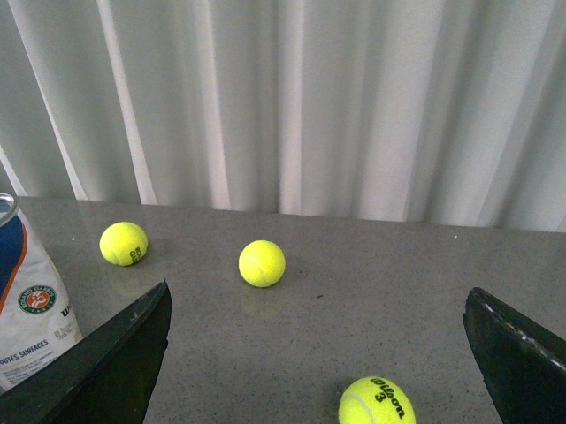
Q: By how much, and which way, is the can off to the side of the gripper?
A: 22.1 centimeters to the left.
Q: How far ahead of the fingertips, along the gripper's axis, is the can?
A: About 13.8 centimeters.
